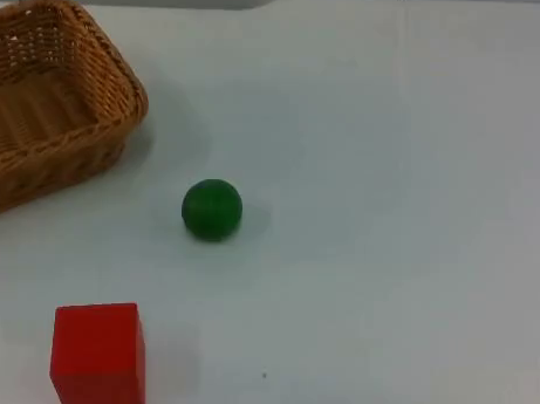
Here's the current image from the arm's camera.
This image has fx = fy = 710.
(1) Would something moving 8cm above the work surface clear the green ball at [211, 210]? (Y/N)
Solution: Y.
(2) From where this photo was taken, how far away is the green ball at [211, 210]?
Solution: I'd estimate 49.2cm.
